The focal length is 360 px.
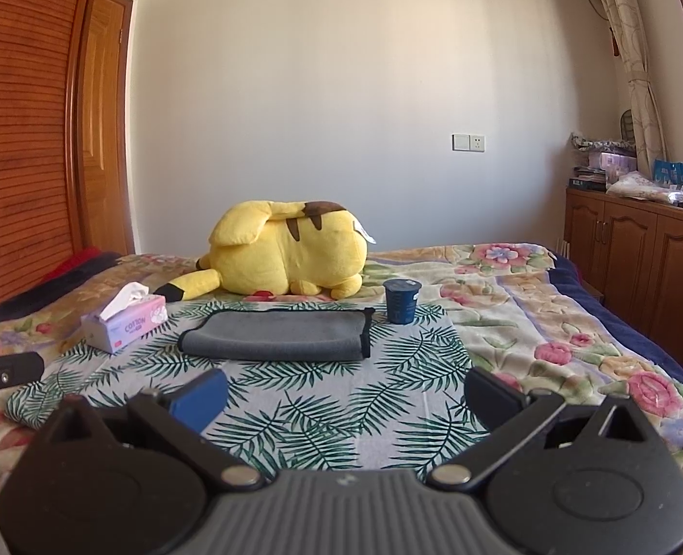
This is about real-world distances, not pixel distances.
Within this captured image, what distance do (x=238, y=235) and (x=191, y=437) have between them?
762mm

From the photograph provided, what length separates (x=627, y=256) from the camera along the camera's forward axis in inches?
44.84

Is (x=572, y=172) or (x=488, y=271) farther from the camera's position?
(x=572, y=172)

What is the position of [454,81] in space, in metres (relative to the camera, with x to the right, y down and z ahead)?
(0.571, -1.006, 1.570)

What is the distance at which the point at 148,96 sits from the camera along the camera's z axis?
1.705 m

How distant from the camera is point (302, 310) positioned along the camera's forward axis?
67.2cm

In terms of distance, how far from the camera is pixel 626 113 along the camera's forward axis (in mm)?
1380

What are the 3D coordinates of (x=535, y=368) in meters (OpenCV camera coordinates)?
(0.298, 0.138, 0.480)

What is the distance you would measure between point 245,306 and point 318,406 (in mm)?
364

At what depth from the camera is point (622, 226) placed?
1.164 m

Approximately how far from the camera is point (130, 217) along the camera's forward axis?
1.869m

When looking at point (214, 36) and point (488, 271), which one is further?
point (214, 36)

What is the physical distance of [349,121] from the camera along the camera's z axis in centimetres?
168.9

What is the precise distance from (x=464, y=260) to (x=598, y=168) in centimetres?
108.0

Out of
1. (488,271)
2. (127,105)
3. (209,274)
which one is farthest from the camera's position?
(127,105)

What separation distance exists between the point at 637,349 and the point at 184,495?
0.722 m

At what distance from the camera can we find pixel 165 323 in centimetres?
63.3

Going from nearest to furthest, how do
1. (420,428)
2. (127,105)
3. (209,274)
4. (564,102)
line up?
(420,428), (209,274), (564,102), (127,105)

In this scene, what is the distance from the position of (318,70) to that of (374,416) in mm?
1740

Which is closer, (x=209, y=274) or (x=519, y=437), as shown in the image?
(x=519, y=437)

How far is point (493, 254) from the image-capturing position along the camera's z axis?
103.2 cm

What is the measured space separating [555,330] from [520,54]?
1651 mm

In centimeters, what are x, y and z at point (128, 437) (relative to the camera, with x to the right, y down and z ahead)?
(-5.7, 4.2, 7.6)
